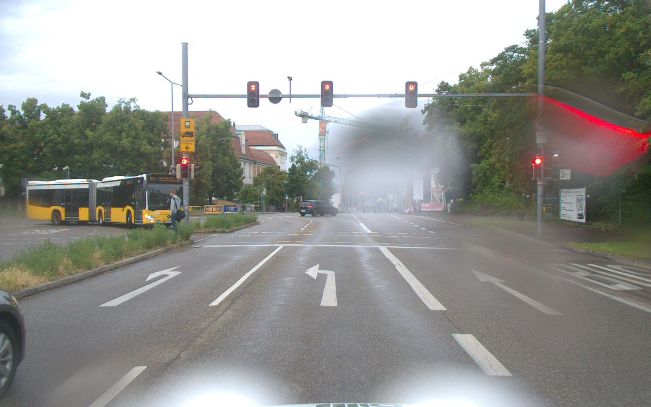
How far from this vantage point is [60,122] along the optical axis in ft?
216

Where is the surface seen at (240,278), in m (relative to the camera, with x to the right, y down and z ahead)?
(-1.74, 1.43, 10.48)

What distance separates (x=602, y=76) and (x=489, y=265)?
16.0 metres

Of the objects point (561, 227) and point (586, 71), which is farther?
point (561, 227)

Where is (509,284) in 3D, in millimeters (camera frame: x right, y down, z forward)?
(3319, 1495, 10174)

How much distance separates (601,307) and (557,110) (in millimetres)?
18005

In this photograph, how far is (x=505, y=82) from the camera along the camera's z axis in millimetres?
31914

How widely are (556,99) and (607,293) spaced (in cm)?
1829

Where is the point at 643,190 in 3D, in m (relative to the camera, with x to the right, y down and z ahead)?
(12.96, -0.37, 22.68)

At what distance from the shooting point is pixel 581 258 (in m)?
15.0

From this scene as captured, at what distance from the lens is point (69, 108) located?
68589 mm

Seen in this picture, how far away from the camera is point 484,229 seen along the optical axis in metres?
29.1

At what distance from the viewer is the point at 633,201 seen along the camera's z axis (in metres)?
24.1

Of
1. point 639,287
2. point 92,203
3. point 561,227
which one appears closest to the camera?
point 639,287

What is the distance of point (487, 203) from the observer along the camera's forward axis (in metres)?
49.2

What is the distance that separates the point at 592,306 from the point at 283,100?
17.3 m

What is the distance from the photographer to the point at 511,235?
24.8m

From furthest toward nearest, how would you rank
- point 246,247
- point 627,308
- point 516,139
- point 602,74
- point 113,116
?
point 113,116
point 516,139
point 602,74
point 246,247
point 627,308

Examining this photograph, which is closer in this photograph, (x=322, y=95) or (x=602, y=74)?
(x=322, y=95)

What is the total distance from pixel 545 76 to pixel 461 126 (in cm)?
3222

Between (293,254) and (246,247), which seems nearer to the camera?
(293,254)

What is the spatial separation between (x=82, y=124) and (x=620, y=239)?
73.8 meters

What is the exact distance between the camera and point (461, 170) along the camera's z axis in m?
54.6
